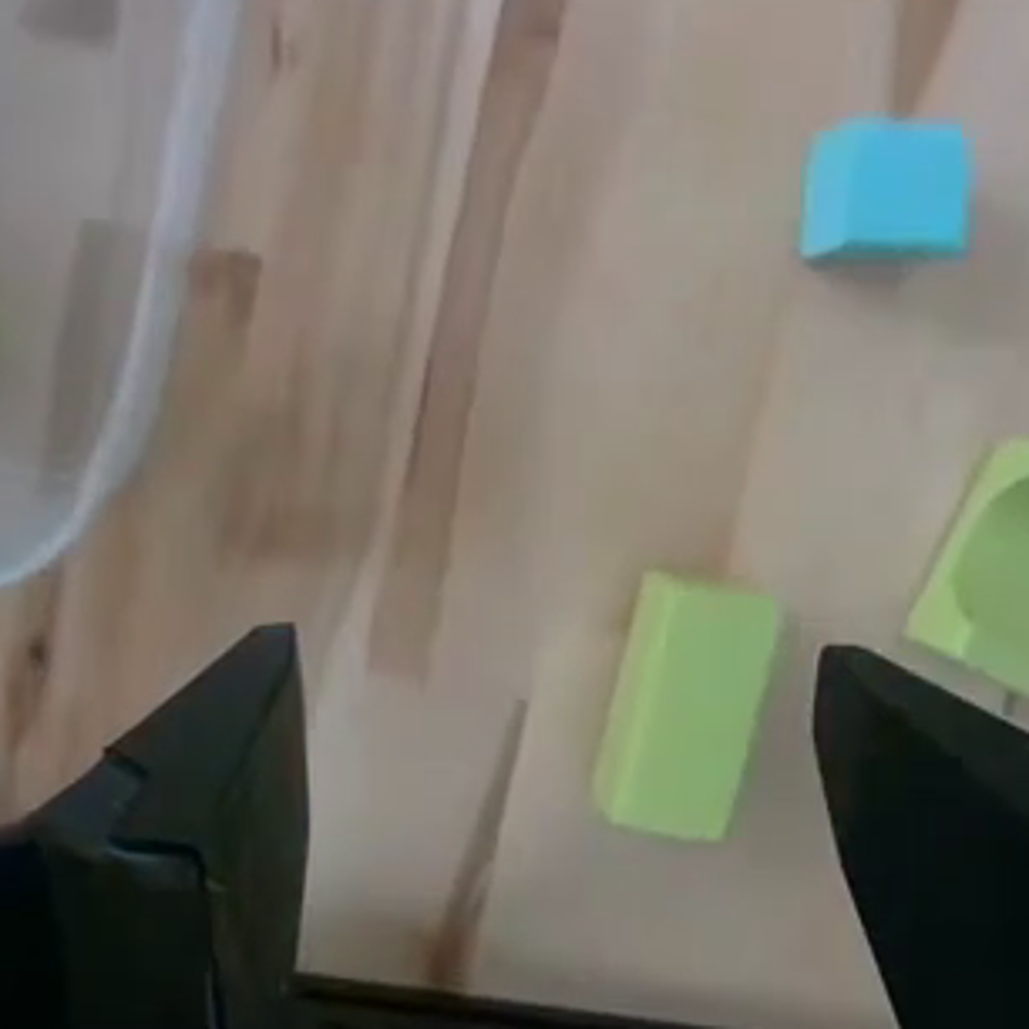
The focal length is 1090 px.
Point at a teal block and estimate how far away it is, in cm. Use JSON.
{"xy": [886, 166], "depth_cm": 25.3}
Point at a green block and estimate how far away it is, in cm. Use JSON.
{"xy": [701, 654], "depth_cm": 26.6}
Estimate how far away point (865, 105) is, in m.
0.270
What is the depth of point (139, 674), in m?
0.265
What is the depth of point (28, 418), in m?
0.255
